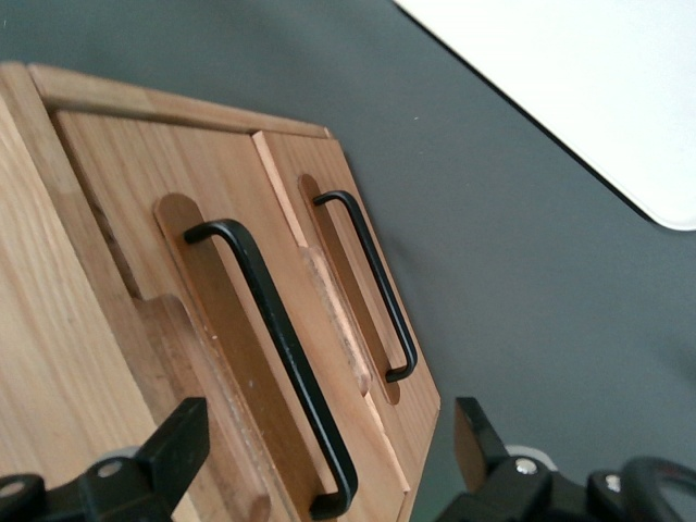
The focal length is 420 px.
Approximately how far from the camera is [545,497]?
0.087 meters

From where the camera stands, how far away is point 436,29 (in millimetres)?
399

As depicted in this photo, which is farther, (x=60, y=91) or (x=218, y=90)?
(x=218, y=90)

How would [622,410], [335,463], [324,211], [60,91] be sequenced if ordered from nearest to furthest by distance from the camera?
1. [60,91]
2. [335,463]
3. [324,211]
4. [622,410]

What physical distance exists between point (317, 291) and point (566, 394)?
302 mm

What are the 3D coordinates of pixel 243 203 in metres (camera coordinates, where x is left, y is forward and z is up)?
(0.074, 0.281, 0.039)

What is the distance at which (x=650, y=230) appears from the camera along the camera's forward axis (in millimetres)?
380

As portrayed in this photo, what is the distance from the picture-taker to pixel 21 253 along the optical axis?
6.87 inches

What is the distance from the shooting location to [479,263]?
0.441 meters

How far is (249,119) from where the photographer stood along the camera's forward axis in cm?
31.8

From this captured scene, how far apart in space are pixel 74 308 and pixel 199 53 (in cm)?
42.6

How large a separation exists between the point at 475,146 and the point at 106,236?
0.344 meters

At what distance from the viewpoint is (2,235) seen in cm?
17.5

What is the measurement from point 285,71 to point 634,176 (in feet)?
1.204

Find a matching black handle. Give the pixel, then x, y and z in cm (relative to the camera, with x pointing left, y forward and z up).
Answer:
[383,284], at (-2.5, 34.4, -1.9)

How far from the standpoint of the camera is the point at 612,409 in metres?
0.427

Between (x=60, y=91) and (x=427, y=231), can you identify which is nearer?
(x=60, y=91)

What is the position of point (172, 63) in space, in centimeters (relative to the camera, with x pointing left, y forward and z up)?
(22.2, 51.1, 24.3)

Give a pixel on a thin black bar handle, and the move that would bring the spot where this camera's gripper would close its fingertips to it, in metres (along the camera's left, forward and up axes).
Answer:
(287, 342), offset (0.023, 0.055, 0.013)
